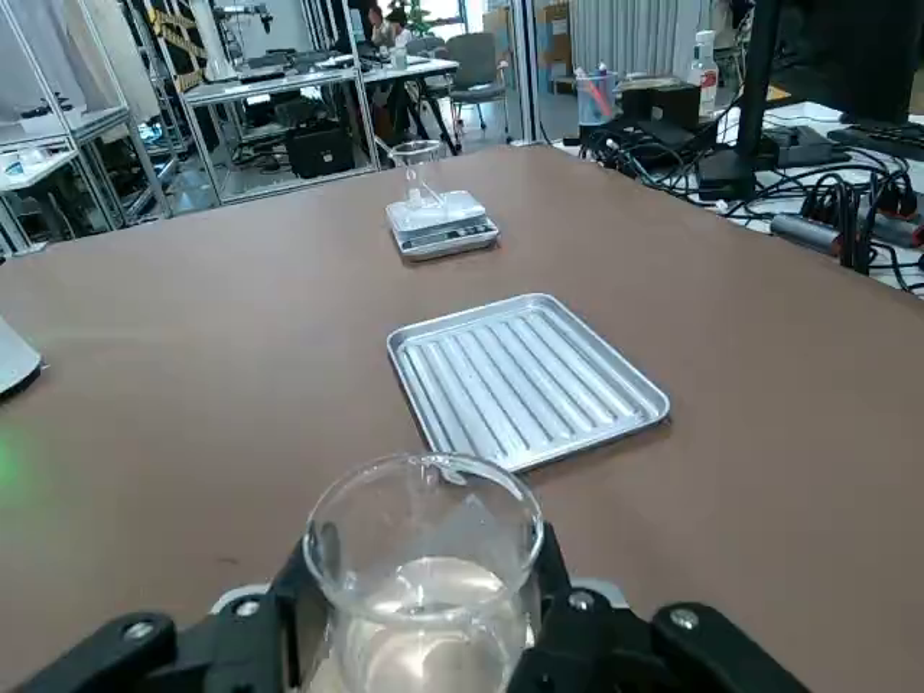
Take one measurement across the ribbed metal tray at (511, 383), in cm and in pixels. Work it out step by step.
Physical size ≈ 19.5 cm
Edge pixels: (417, 414), (613, 349)
Size in the image = √((613 - 417)² + (414 - 349)²) = 206 px
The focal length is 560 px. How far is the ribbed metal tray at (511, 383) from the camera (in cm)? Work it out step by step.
Distance = focal length · physical size / size in the image = 560 · 19.5 / 206 = 53.0 cm
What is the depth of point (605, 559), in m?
0.36
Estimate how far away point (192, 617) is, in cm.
35.9
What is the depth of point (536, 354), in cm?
55.8
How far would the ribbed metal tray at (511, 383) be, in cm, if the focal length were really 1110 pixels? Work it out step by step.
Distance = focal length · physical size / size in the image = 1110 · 19.5 / 206 = 105.1 cm
